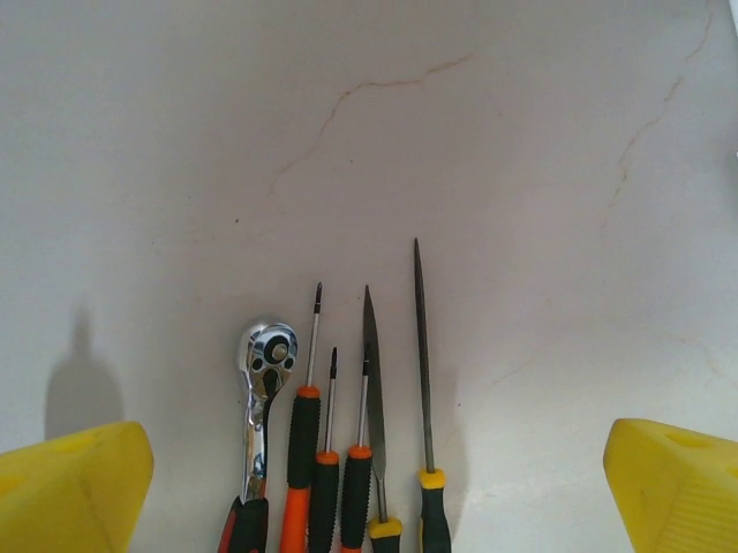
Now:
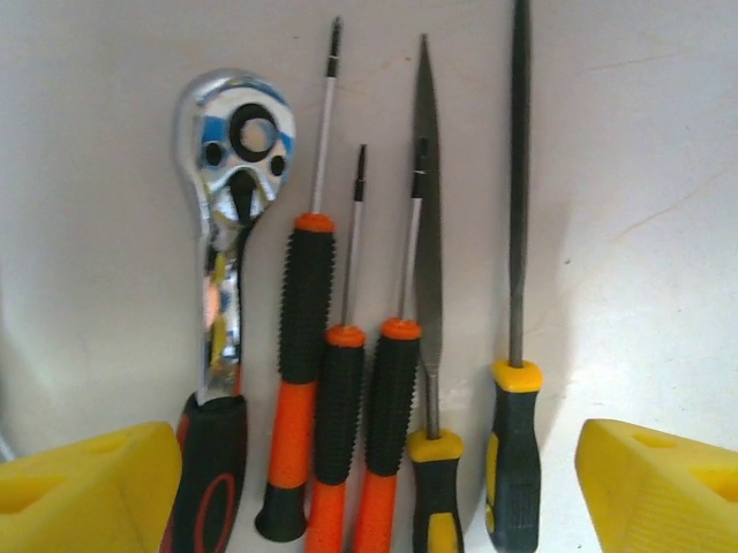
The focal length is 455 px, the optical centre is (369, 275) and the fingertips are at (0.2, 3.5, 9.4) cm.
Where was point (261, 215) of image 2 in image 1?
[278, 390]
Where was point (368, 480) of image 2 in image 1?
[343, 552]
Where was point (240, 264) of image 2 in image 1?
[266, 419]
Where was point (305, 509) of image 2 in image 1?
out of view
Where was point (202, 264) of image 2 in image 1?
[246, 421]
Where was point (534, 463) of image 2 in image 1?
[445, 537]
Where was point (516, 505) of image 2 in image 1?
out of view
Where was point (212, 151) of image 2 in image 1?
[257, 362]
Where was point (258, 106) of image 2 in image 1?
[281, 337]
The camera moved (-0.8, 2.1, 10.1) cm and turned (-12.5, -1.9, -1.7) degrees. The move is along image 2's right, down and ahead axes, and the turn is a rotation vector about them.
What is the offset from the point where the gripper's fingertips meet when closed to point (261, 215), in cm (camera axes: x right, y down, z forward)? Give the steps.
In image 1: (278, 390)
Lens distortion: small
Corrected for the turn = (278, 390) rotated by (12.5, 1.9, 1.7) degrees = (294, 286)
Shift in y = 286 - 215 = 71 px
Pixels from centre = 286 - 275 = 11 px
Depth = (focal length · move down - pixels from centre · move ahead) / shift = (455 · 2.1 - 11 · 10.1) / 71 = (955.5 - 111.1) / 71 = 844.4 / 71 = 11.9 cm
Right of the camera = (x - centre x) · depth / focal length = (261 - 369) · 11.9 / 455 = -2.8 cm
Down from the camera = (y - centre y) · depth / focal length = (215 - 275) · 11.9 / 455 = -1.6 cm
From the fingertips = (right, down, depth) - fingertips = (-2.8, -1.6, 11.9) - (0.2, 3.5, 9.4) = (-3.0, -5.1, 2.5) cm
If I closed now, would that point be between the fingertips? no
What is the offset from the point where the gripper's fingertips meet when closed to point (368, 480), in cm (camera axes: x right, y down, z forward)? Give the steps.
In image 1: (343, 552)
Lens distortion: too large to triangulate
Estimated depth ≈ 13.5 cm
Right of the camera = (x - centre x) · depth / focal length = (368 - 369) · 13.5 / 455 = 0.0 cm
Down from the camera = (y - centre y) · depth / focal length = (480 - 275) · 13.5 / 455 = 6.1 cm
From the fingertips = (right, down, depth) - fingertips = (0.0, 6.1, 13.5) - (0.2, 3.5, 9.4) = (-0.2, 2.6, 4.1) cm
If I closed now, would that point be between the fingertips? no
